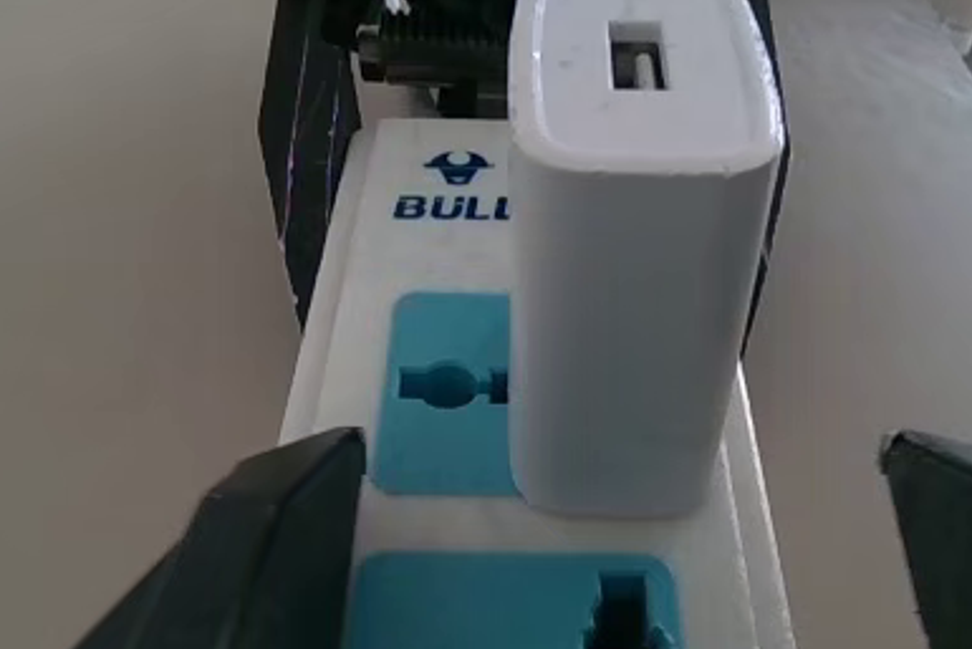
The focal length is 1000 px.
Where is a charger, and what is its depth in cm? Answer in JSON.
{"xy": [645, 256], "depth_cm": 8.3}
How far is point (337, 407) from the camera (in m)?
0.117
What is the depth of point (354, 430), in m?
0.105
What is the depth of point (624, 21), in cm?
9.3
